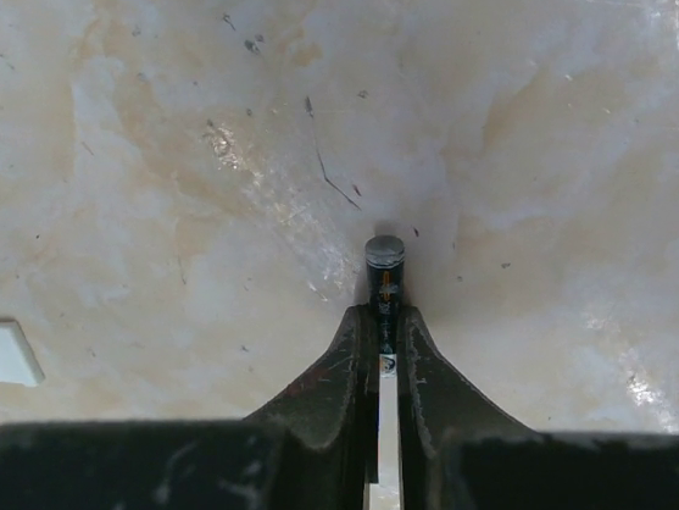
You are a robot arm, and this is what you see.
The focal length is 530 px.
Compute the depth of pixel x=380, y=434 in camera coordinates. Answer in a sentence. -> The depth is 179 mm.
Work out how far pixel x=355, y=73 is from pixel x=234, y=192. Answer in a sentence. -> It's about 46 mm.
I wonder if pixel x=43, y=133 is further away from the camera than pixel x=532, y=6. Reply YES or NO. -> YES
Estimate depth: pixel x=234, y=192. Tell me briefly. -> Depth: 141 mm.
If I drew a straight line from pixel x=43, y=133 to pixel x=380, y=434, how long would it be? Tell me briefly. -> approx 133 mm
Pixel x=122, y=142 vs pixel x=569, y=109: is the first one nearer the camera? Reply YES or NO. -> NO
